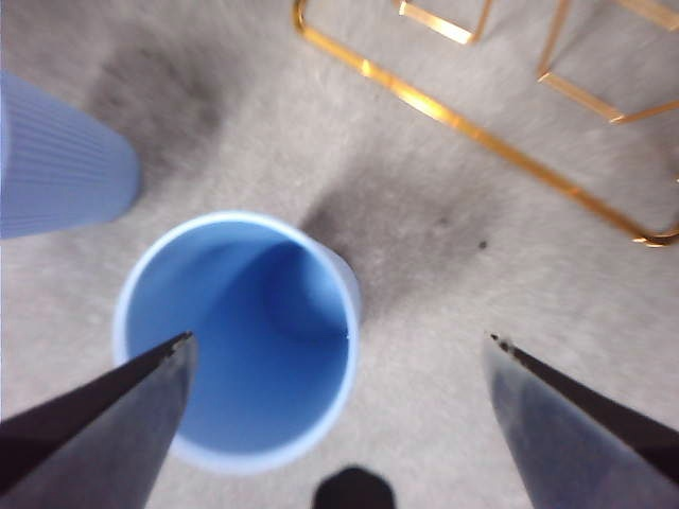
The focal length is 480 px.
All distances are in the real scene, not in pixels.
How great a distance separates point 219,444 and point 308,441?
2.8cm

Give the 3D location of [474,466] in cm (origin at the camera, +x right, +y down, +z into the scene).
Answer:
(6.6, 11.2, 25.2)

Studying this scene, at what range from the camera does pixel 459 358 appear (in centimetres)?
25.2

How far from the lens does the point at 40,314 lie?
0.29 meters

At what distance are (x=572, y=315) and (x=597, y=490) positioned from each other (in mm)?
169

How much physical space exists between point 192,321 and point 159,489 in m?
0.15

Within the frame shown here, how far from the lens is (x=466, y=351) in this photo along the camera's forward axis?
0.25 meters

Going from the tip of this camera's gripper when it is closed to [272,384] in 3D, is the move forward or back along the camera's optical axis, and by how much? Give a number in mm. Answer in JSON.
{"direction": "forward", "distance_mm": 65}

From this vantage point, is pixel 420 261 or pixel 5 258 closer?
pixel 420 261

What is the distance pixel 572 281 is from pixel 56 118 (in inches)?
9.94

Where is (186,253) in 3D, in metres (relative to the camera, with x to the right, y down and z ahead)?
(-0.060, 0.000, 0.178)

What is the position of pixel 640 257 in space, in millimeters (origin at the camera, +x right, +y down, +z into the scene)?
(143, 2, 236)

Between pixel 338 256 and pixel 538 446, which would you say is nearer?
pixel 538 446

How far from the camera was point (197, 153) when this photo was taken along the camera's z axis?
0.894ft

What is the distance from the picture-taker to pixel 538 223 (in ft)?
0.80

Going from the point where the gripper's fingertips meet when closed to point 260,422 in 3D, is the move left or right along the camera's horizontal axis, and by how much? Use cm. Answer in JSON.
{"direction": "left", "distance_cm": 2.9}

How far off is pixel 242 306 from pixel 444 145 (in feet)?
0.44

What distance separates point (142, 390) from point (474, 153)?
0.20 m

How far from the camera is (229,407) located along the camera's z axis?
168 mm

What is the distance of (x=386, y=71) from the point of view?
25.5 centimetres

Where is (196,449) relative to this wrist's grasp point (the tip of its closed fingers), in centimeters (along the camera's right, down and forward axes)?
(-4.3, 3.0, 0.3)

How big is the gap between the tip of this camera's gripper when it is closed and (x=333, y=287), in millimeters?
128

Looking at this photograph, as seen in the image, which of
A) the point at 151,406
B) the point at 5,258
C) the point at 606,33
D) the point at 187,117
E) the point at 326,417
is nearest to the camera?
the point at 151,406

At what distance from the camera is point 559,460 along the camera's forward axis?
98mm

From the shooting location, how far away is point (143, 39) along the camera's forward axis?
0.909 ft

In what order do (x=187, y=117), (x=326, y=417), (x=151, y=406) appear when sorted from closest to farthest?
(x=151, y=406), (x=326, y=417), (x=187, y=117)

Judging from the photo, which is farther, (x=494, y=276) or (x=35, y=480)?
(x=494, y=276)
